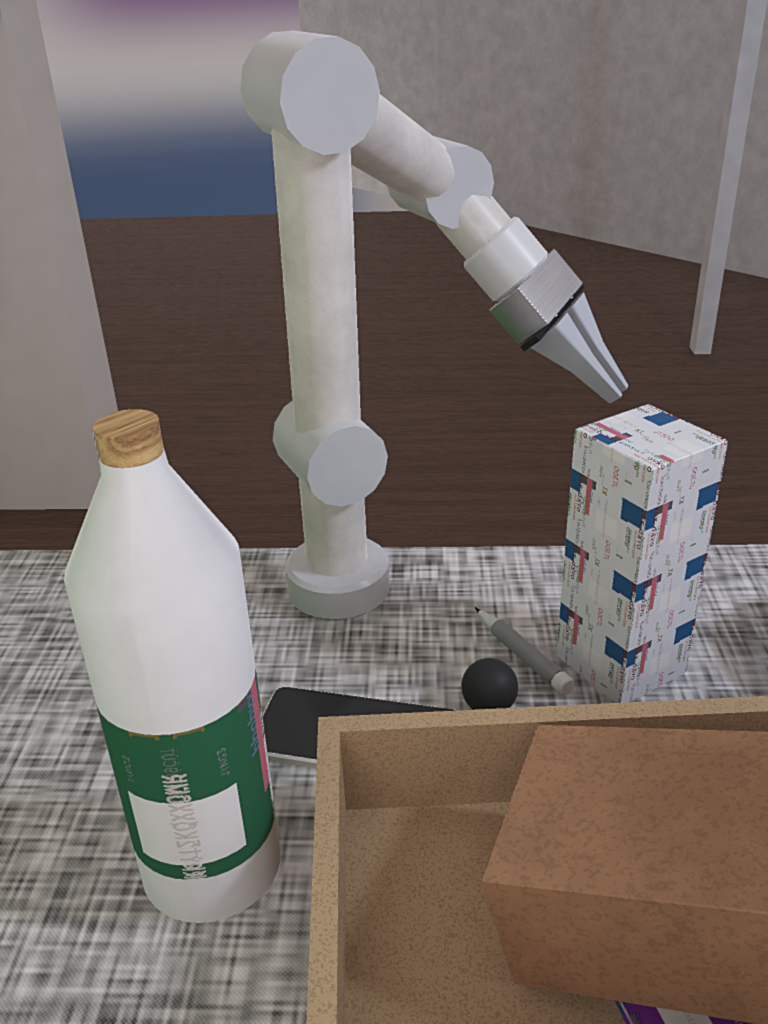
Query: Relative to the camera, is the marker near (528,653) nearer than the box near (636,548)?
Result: no
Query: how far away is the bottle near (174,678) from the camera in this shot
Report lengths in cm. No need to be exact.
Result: I'd say 46 cm.
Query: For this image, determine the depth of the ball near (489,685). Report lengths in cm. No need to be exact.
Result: Its depth is about 67 cm.
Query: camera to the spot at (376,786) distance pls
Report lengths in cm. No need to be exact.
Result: Close to 61 cm.
